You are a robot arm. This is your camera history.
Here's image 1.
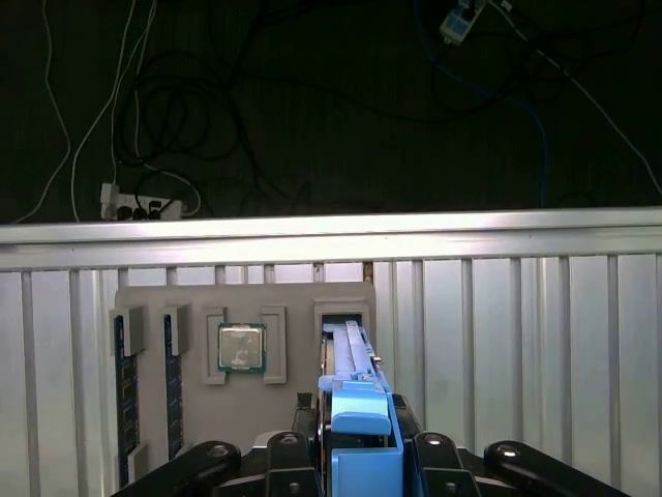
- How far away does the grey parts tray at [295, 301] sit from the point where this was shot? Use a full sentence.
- The range from the camera to the grey parts tray at [295, 301] is 32.2 cm.
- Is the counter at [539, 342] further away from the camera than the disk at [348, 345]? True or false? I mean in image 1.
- True
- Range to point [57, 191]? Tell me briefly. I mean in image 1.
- Looking through the camera, point [57, 191] is about 116.9 cm away.
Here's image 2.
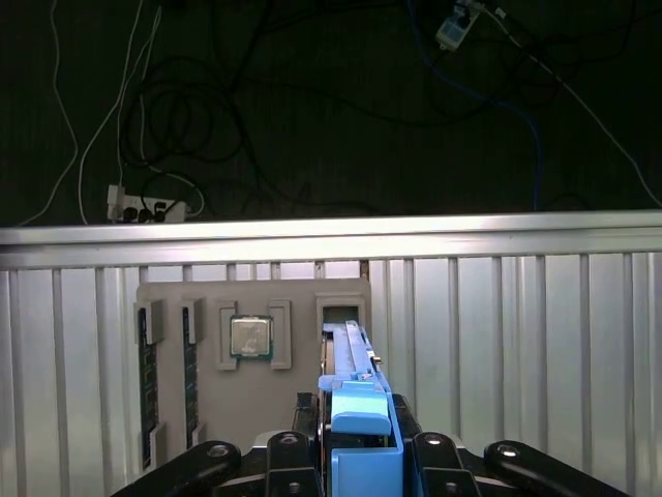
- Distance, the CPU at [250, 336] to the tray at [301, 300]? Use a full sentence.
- The distance separating the CPU at [250, 336] and the tray at [301, 300] is roughly 5.2 cm.
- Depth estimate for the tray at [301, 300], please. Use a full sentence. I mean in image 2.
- From the lens, the tray at [301, 300] is about 35.5 cm away.
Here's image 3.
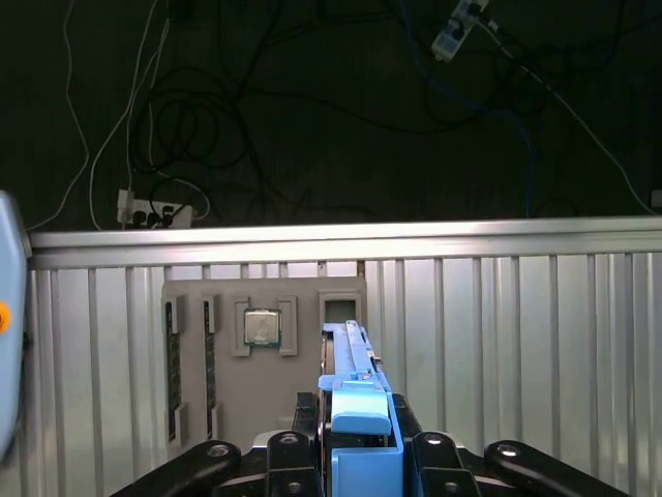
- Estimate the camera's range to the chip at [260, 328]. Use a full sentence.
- From the lens, the chip at [260, 328] is about 40.0 cm away.
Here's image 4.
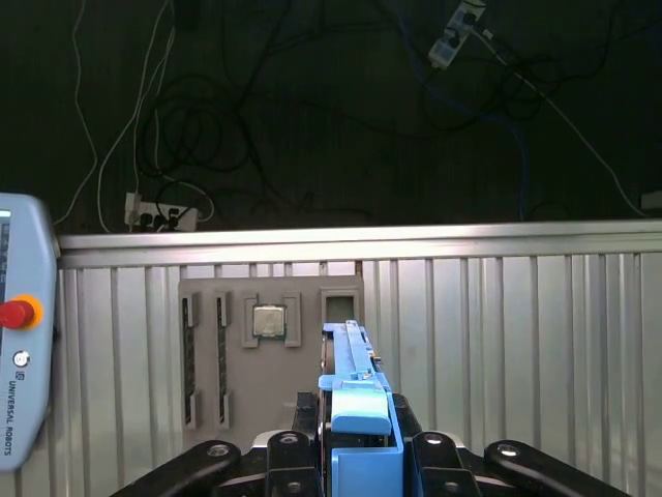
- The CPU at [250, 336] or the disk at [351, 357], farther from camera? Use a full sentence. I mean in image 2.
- Seen from the camera, of the CPU at [250, 336] and the disk at [351, 357] the further one is the CPU.
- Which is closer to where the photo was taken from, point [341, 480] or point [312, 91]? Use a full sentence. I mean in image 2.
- Of point [341, 480] and point [312, 91], the one in front from the camera's view is point [341, 480].
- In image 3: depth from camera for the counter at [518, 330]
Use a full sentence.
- Seen from the camera, the counter at [518, 330] lies at a depth of 41.9 cm.
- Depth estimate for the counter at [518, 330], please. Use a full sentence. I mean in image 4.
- The distance from the camera to the counter at [518, 330] is 46.1 cm.
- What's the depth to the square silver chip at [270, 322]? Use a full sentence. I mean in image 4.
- From the look of it, the square silver chip at [270, 322] is 44.1 cm from the camera.
